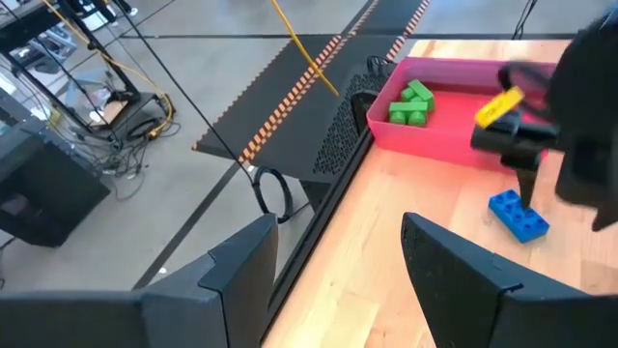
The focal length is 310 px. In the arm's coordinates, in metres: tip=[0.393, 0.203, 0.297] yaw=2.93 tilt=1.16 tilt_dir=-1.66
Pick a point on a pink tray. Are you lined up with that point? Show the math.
Pink tray: at (439, 145)
Spot straight below the gripper: below the picture
Gap right in the picture ~ 0.119 m
Gap up in the picture ~ 0.298 m
Picture right, in the arm's axes = (cos(yaw), sin(yaw)) = (cos(2.93), sin(2.93)) = (-0.978, 0.210)
Picture up, in the arm's axes = (-sin(yaw), cos(yaw)) = (-0.210, -0.978)
Move = gap right * picture right + gap up * picture up = 0.119 * (-0.978, 0.210) + 0.298 * (-0.210, -0.978) = (-0.179, -0.266) m
Goal = tip + move = (0.393, 0.203) + (-0.179, -0.266) = (0.214, -0.063) m
Length of the move = sqrt((-0.179)**2 + (-0.266)**2) = 0.321 m
Lined up (within 0.02 m)? 0.321 >= 0.02, so no
